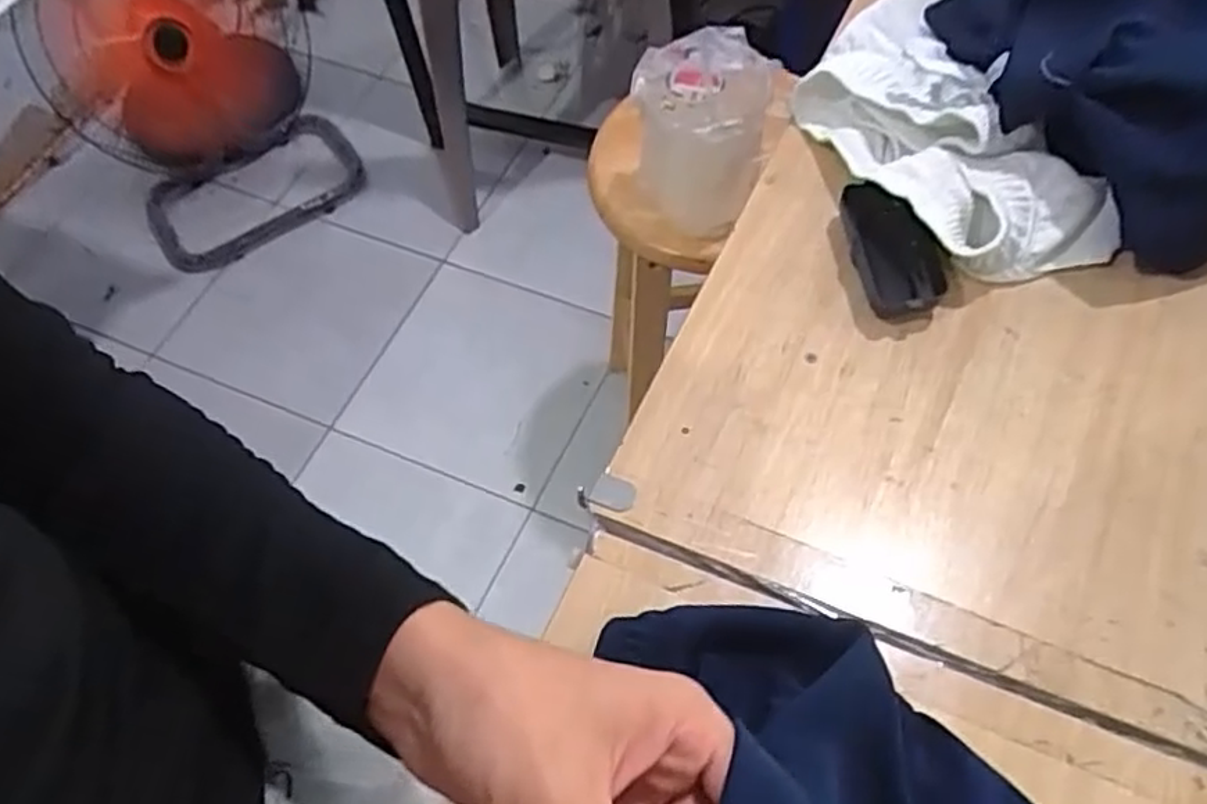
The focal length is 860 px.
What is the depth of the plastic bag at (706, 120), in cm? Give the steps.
Opposite edges: (726, 26), (675, 233)
True size ≈ 20.5 cm
Size in the image = √((726 − 675)² + (233 − 26)²) = 213 px
Depth = focal length × true size ÷ size in the image = 860 × 20.5 ÷ 213 = 82.8 cm
